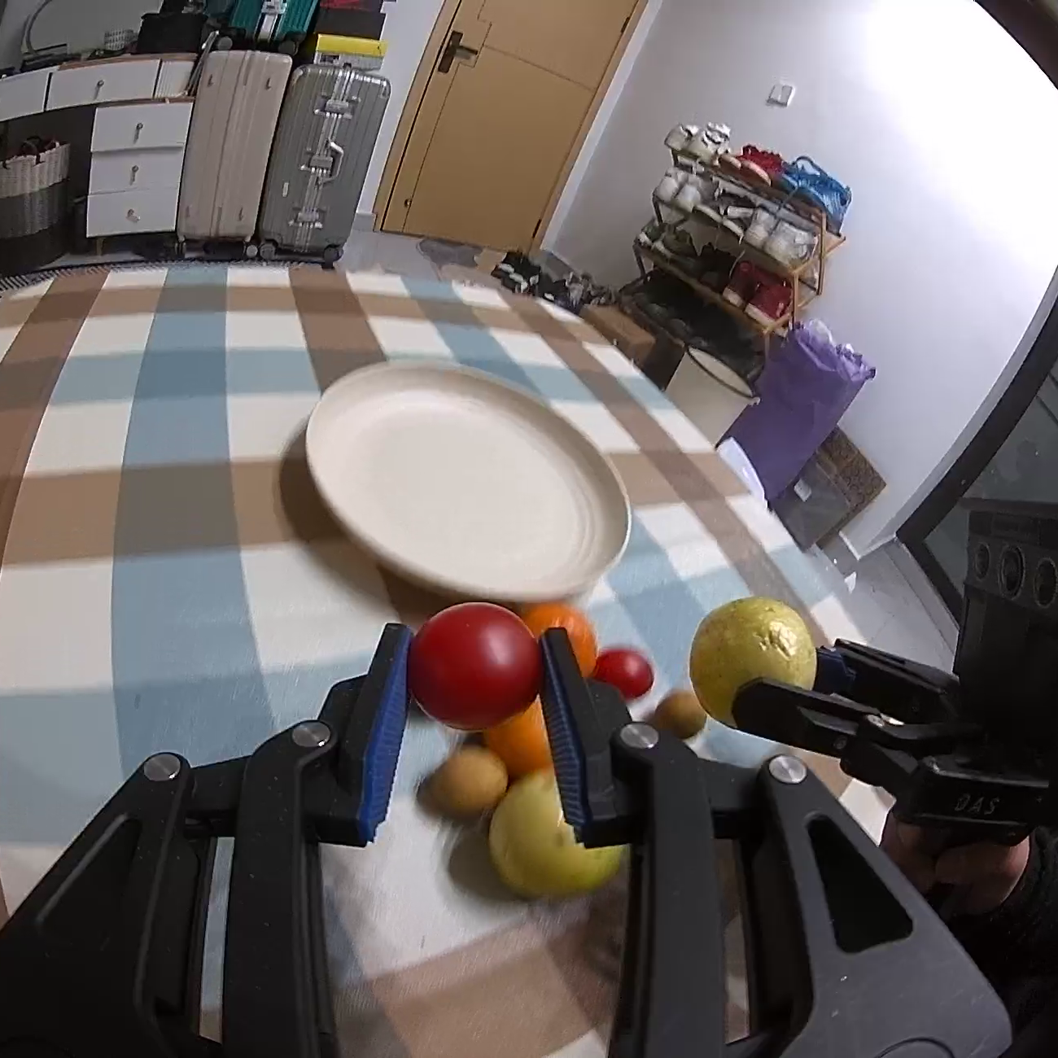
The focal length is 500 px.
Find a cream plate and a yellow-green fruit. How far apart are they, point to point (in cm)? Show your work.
Cream plate: at (455, 475), depth ≈ 30.4 cm
Yellow-green fruit: at (744, 640), depth ≈ 14.8 cm
Difference in the image plane ≈ 12.2 cm
Depth difference = 30.4 - 14.8 = 15.6 cm
Straight-line distance = √(difference in the image plane² + depth difference²) = √(12.2² + 15.6²) = 19.8 cm
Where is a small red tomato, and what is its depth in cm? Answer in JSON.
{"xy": [622, 666], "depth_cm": 21.5}
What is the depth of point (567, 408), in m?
0.426
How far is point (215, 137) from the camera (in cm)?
110.8
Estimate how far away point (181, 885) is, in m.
0.047
